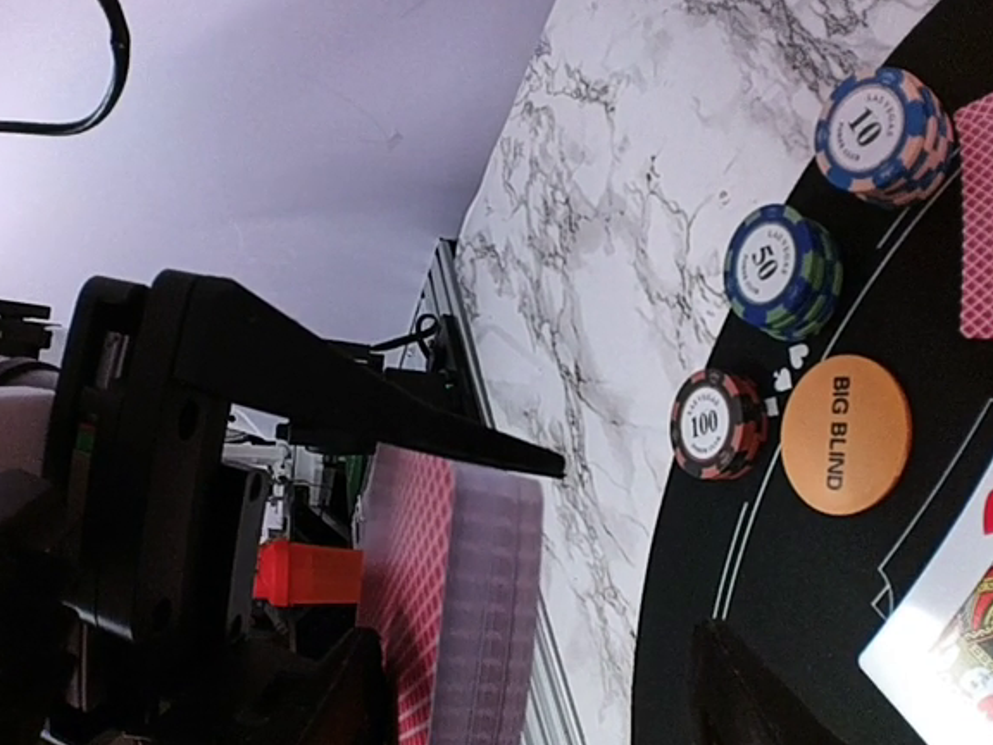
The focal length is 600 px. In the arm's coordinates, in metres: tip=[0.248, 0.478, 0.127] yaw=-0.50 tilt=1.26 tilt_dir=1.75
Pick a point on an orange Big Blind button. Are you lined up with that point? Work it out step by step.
Orange Big Blind button: at (847, 418)
Spot straight below the gripper: (886, 596)
Error right in the picture ≈ -0.004 m
Error up in the picture ≈ 0.055 m
Picture right, in the arm's axes = (cos(yaw), sin(yaw)) = (cos(-0.50), sin(-0.50)) = (0.878, -0.479)
Picture up, in the arm's axes = (-sin(yaw), cos(yaw)) = (0.479, 0.878)
Move = error right * picture right + error up * picture up = -0.004 * (0.878, -0.479) + 0.055 * (0.479, 0.878) = (0.023, 0.050) m
Goal = tip + move = (0.248, 0.478) + (0.023, 0.050) = (0.271, 0.528) m
Distance to move = sqrt(0.023^2 + 0.050^2) = 0.055 m
Lined up (within 0.02 m)? 0.055 >= 0.02, so no
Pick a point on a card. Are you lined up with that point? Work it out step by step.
Card: at (985, 659)
Spot straight below the gripper: (886, 596)
Error right in the picture ≈ 0.030 m
Error up in the picture ≈ -0.020 m
Picture right, in the arm's axes = (cos(yaw), sin(yaw)) = (cos(-0.50), sin(-0.50)) = (0.878, -0.479)
Picture up, in the arm's axes = (-sin(yaw), cos(yaw)) = (0.479, 0.878)
Move = error right * picture right + error up * picture up = 0.030 * (0.878, -0.479) + (-0.020) * (0.479, 0.878) = (0.017, -0.032) m
Goal = tip + move = (0.248, 0.478) + (0.017, -0.032) = (0.265, 0.446) m
Distance to move = sqrt(0.017^2 + (-0.032)^2) = 0.036 m
Lined up (within 0.02 m)? 0.036 >= 0.02, so no
